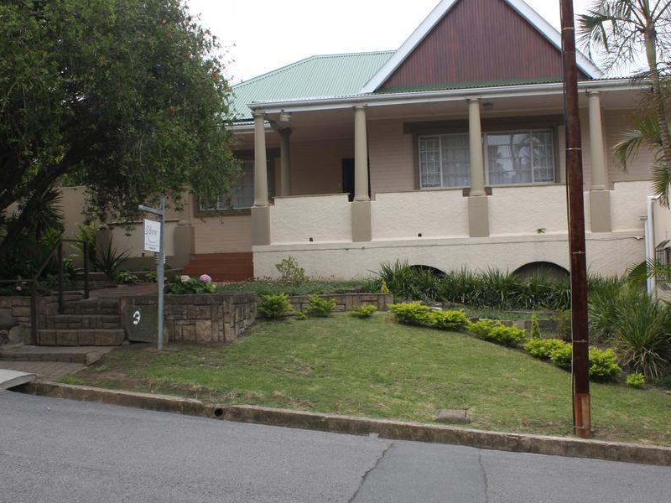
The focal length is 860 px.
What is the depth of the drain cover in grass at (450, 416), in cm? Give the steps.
Edge pixels: (435, 415), (470, 416)
True size ~ 37.7 cm
Size in the image = sqrt((470 - 435)**2 + (416 - 415)**2) = 35 px
Distance from the camera = focal length * true size / size in the image = 860 * 37.7 / 35 = 926.3 cm
